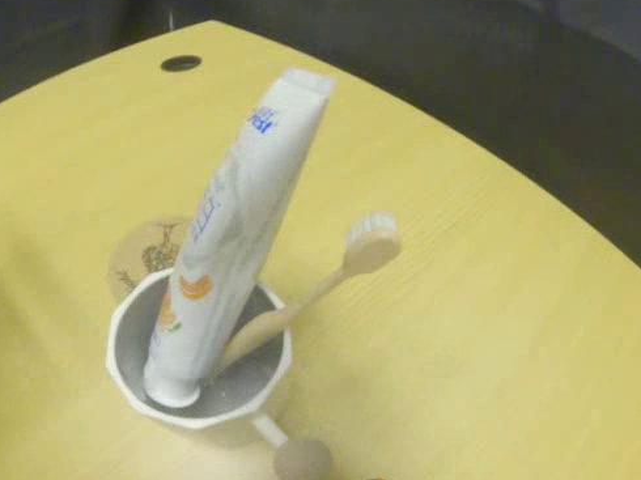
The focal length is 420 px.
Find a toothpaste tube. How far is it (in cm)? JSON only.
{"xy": [237, 220], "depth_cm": 13.6}
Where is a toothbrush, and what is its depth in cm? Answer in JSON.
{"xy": [370, 250], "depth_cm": 12.2}
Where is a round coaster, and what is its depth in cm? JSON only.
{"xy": [145, 251], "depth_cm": 29.4}
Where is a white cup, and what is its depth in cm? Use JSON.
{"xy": [219, 423], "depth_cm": 14.7}
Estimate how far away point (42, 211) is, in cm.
31.5
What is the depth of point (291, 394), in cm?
25.6
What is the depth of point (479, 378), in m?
0.270
